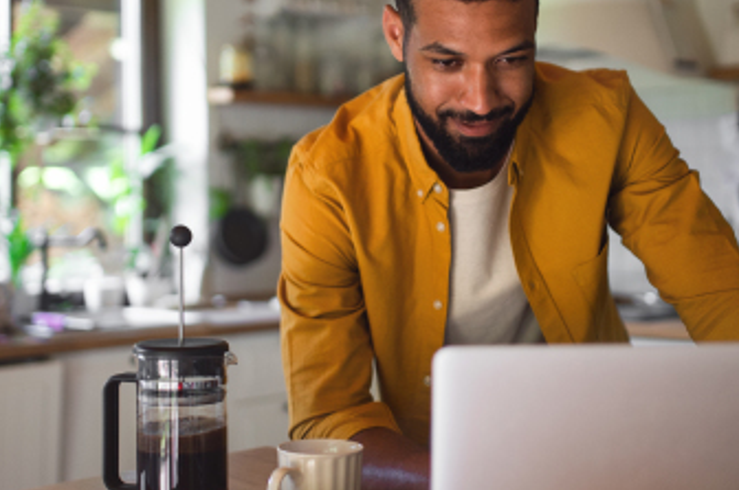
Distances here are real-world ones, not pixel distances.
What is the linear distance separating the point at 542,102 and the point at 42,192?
2657 mm

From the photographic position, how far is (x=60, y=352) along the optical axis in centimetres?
304

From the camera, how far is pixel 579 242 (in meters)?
1.54

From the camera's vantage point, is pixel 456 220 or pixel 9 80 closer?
pixel 456 220

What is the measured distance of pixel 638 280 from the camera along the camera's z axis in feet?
13.6

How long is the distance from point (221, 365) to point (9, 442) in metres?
1.93

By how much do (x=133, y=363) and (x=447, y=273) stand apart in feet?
6.02

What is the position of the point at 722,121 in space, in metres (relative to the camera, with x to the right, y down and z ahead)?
(1.28, -0.45, 3.86)

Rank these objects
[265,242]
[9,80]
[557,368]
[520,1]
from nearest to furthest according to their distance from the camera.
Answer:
[557,368] < [520,1] < [9,80] < [265,242]

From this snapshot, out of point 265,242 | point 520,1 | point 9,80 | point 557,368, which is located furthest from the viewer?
point 265,242

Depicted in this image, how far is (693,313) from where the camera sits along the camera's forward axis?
4.63 feet

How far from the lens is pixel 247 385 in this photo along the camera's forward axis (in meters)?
3.48

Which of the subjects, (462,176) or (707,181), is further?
(707,181)

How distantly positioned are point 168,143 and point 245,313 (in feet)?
2.75

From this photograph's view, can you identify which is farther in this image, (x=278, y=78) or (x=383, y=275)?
(x=278, y=78)

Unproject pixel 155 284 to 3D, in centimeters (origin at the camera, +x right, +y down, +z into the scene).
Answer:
(-75, 14, 380)

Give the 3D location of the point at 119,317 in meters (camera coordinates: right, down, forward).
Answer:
(-0.84, 0.24, 3.64)

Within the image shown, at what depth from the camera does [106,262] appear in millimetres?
3986

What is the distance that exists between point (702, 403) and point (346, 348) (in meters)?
0.70

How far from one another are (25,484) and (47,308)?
84cm

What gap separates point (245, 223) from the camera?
4269mm

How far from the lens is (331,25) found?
4618 millimetres

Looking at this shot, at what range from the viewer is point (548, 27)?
12.4ft
